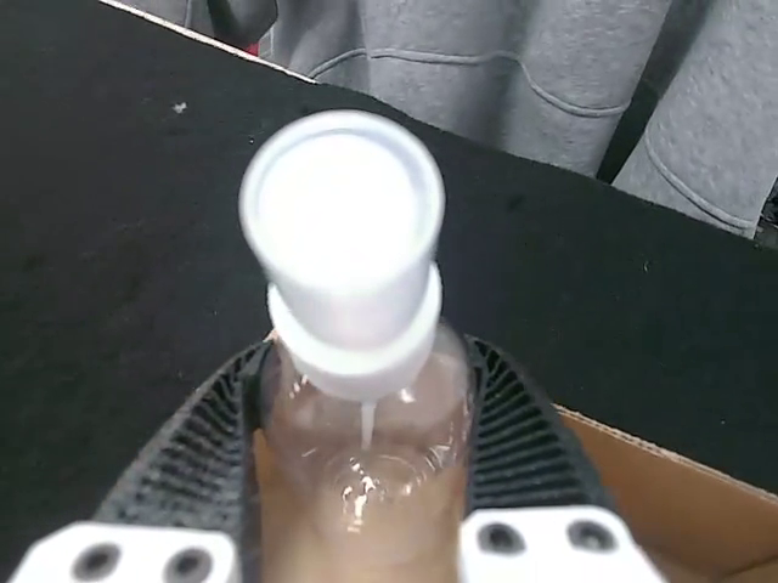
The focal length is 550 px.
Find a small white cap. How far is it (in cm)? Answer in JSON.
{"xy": [342, 191], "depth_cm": 7.7}
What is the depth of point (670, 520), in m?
0.167
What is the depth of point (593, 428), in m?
0.150
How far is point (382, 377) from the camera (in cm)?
9.6
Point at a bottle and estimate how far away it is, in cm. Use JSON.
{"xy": [368, 379], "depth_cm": 9.5}
